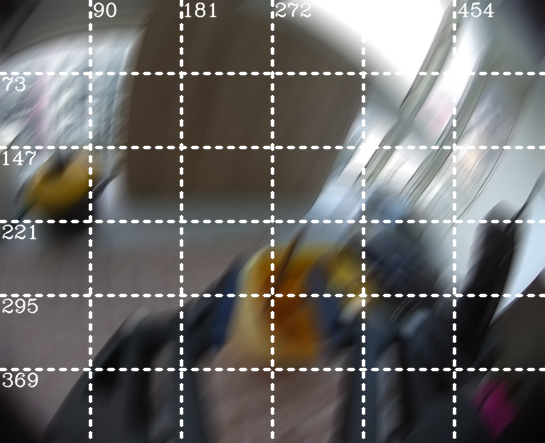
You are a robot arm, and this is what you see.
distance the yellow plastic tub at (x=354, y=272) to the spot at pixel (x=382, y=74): 70.9 centimeters.
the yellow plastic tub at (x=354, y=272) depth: 24.3 centimeters.
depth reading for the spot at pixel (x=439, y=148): 106.5 centimeters.
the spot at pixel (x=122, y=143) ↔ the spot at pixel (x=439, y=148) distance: 166.4 centimeters.
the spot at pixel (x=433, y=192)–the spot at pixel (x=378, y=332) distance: 171.1 centimeters.
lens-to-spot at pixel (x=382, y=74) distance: 54.7 centimeters.
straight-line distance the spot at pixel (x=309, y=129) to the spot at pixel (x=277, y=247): 28.5 centimeters.
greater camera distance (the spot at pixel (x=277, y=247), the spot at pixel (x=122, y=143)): The spot at pixel (x=277, y=247).
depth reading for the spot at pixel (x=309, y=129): 46.9 centimeters.
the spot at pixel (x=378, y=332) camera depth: 6.0 centimeters.
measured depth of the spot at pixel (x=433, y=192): 126.4 centimeters.
